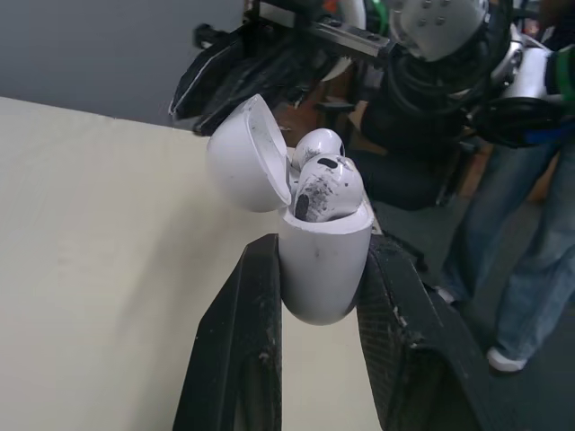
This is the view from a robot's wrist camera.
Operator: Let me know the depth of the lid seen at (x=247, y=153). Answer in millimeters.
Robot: Around 73mm.
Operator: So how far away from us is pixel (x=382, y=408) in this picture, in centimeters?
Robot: Roughly 7.0cm from the viewpoint.
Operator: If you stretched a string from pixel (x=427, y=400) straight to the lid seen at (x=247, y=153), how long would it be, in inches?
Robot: ~2.2in
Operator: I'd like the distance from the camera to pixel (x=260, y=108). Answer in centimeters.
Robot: Pixel (x=260, y=108) sits about 8.7cm away.
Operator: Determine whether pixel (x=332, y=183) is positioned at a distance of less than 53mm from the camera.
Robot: No.
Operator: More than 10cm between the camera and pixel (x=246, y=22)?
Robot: Yes.
